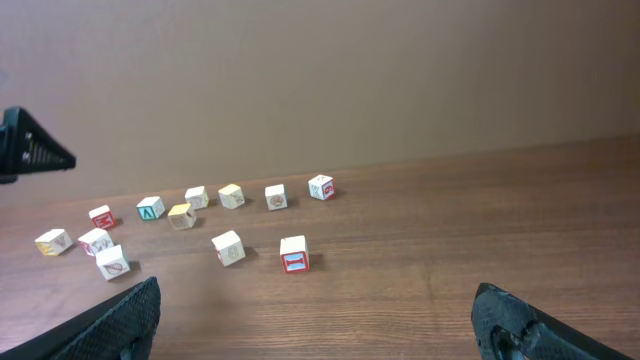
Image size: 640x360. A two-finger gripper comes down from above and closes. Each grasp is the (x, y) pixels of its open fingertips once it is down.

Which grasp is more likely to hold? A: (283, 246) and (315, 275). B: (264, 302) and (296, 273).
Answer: A

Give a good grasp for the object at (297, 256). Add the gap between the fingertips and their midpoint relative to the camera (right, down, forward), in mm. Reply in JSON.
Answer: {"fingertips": [[275, 263], [318, 256]], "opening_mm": 52, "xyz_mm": [-24, 98, 393]}

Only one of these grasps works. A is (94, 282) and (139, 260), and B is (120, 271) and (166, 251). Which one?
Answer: A

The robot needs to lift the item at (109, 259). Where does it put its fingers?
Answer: [[94, 277], [138, 258]]

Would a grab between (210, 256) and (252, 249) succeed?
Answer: Yes

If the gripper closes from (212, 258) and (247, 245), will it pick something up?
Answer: Yes

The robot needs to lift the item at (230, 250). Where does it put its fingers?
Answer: [[211, 262], [248, 245]]

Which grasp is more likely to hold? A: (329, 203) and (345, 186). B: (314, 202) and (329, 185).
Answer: B

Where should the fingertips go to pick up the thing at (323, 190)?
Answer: [[300, 196], [344, 189]]

